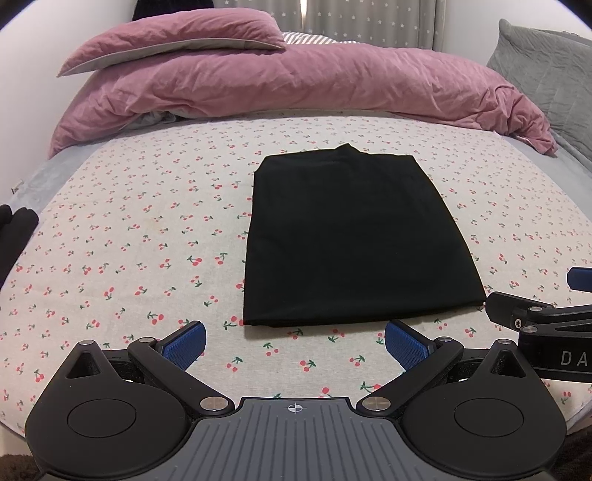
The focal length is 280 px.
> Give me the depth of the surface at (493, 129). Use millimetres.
657 mm
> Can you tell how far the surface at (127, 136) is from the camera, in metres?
0.569 m
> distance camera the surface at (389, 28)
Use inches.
62.8 in
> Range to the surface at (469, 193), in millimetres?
371 mm
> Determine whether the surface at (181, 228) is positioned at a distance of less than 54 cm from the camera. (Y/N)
Y
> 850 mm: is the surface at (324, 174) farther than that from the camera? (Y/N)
N
